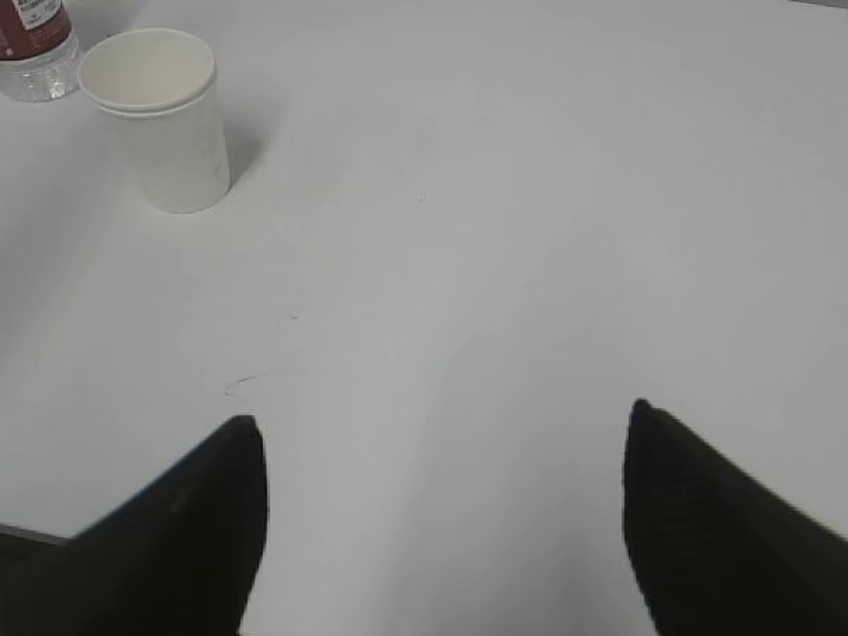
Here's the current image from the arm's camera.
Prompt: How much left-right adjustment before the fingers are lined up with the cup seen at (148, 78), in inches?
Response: left: 6.7 inches

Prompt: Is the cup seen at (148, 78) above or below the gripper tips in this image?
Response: above

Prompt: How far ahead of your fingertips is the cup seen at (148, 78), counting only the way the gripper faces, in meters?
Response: ~0.340 meters

